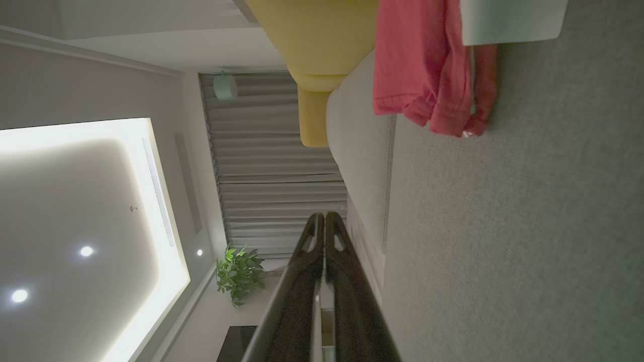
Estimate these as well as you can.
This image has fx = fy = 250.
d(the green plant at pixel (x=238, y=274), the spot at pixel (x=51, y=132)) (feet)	7.6
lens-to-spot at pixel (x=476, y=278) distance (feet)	0.6
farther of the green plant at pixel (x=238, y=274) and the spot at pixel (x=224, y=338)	green plant at pixel (x=238, y=274)
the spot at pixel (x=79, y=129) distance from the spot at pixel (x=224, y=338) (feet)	8.2
